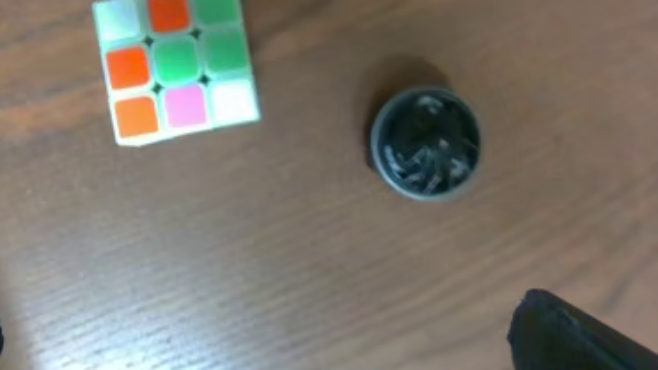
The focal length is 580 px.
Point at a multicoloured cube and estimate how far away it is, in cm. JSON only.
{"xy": [172, 29], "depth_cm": 22.0}
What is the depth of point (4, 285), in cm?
26.5
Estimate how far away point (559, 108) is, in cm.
29.2
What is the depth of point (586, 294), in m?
0.290
